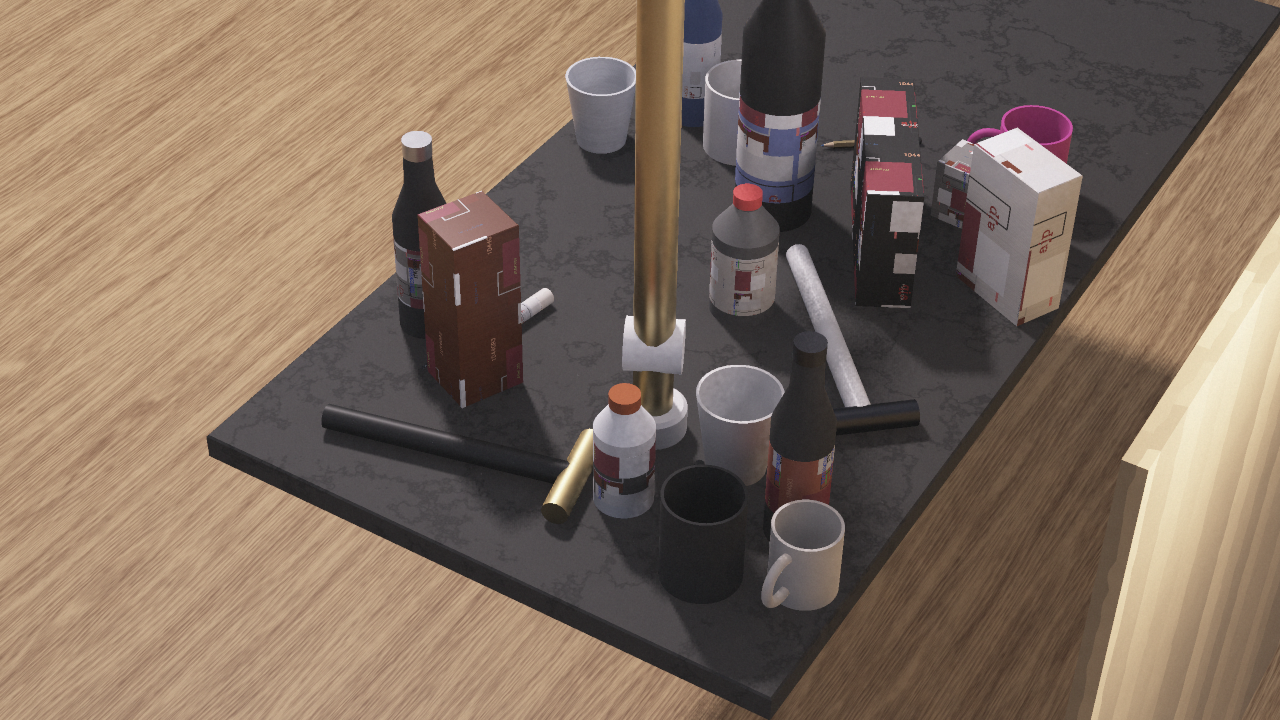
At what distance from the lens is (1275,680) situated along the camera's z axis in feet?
9.098

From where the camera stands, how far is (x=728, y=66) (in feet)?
8.124

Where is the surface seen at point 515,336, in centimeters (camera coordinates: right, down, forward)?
(-12.4, -2.3, 212.7)

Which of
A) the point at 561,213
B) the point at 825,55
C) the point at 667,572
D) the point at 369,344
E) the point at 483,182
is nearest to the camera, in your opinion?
the point at 667,572

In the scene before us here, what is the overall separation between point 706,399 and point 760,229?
224mm

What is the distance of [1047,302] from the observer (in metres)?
2.258

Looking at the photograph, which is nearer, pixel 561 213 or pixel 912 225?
pixel 912 225

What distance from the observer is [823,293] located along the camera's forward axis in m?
2.254

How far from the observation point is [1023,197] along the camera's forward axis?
2.164 metres

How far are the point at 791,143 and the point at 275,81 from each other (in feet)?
5.743

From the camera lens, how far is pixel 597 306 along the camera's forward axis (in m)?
2.269

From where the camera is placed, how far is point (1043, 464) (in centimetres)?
308.2

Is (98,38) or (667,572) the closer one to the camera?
(667,572)

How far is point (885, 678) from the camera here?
9.075 feet

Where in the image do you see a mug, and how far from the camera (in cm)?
(702,548), 189.5 cm

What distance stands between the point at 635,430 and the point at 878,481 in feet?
0.863

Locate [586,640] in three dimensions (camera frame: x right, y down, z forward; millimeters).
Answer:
(-71, 370, 2809)

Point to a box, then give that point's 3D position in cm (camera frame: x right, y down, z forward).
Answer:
(471, 297), at (-16.3, -6.1, 206.0)

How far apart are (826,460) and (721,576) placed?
142mm
